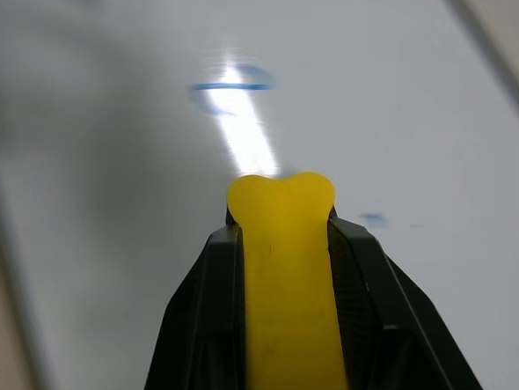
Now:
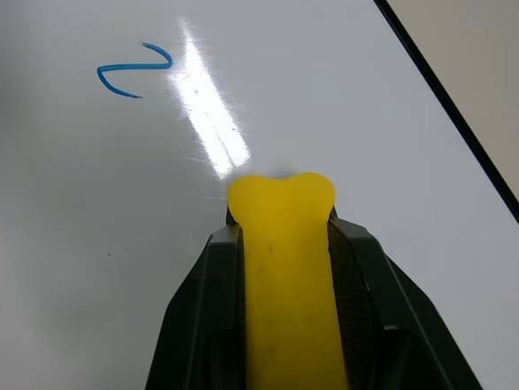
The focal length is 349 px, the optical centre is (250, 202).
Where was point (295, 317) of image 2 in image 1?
moved
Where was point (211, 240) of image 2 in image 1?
on the gripper
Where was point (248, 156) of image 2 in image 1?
hidden
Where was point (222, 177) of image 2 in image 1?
hidden
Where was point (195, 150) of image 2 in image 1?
hidden
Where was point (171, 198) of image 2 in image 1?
hidden
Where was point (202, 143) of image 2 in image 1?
hidden
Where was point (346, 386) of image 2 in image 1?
on the gripper
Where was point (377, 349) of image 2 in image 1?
on the gripper
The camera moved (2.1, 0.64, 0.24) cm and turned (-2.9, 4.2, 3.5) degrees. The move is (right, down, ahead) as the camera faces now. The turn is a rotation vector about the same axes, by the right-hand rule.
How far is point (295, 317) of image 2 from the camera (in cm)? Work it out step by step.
Match in image 1: it moved, so can't triangulate
Depth by eye ≈ 8.0 cm
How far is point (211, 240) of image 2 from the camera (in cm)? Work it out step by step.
Match in image 1: it moves with the camera, so can't triangulate
Depth by eye ≈ 8.4 cm
